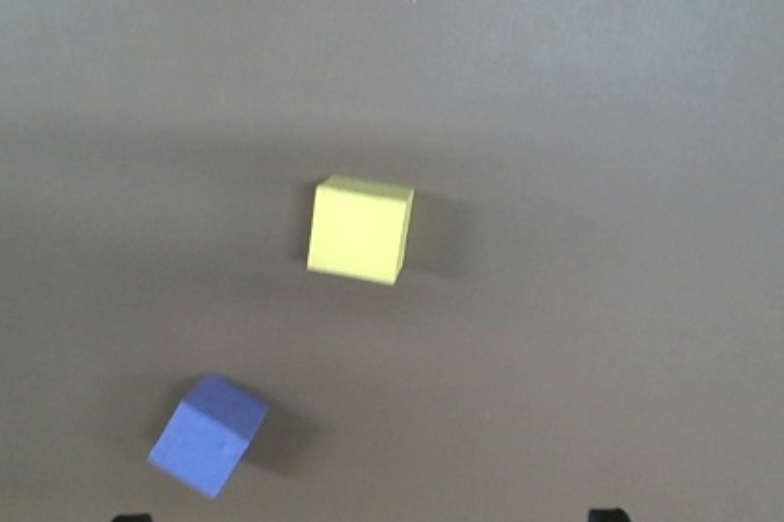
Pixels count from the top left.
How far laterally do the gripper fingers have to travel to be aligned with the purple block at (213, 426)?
left 14.3 centimetres
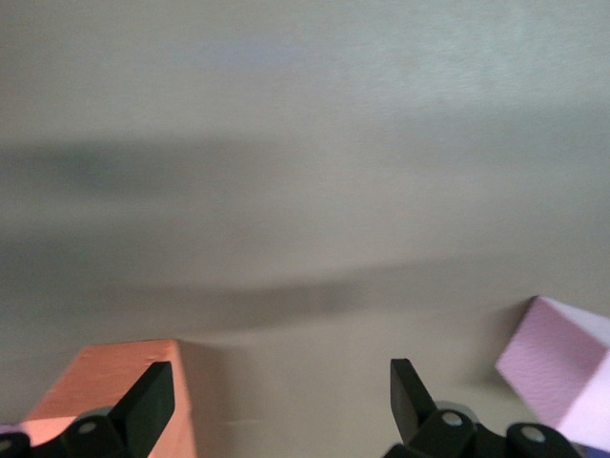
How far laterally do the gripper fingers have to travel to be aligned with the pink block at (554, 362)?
right 15.7 centimetres
